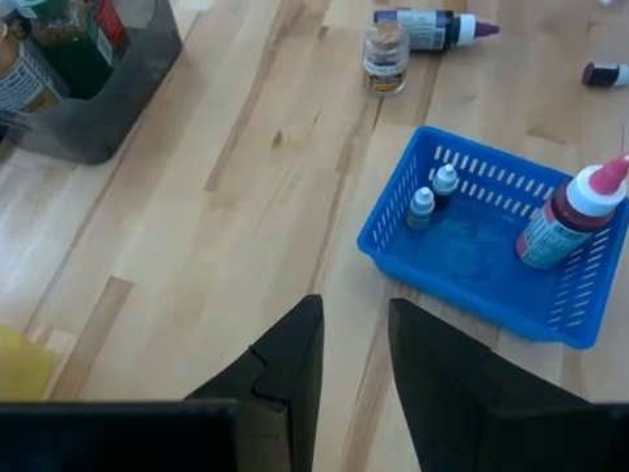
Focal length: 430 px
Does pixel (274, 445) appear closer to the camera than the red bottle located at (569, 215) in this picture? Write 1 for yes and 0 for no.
1
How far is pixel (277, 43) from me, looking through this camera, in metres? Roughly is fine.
approx. 0.45 m
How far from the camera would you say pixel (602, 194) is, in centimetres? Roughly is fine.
approx. 24 cm
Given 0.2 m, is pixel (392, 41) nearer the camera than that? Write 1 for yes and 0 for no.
0
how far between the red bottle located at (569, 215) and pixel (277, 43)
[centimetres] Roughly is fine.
approx. 34 cm
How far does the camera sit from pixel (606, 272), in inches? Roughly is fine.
approx. 10 in
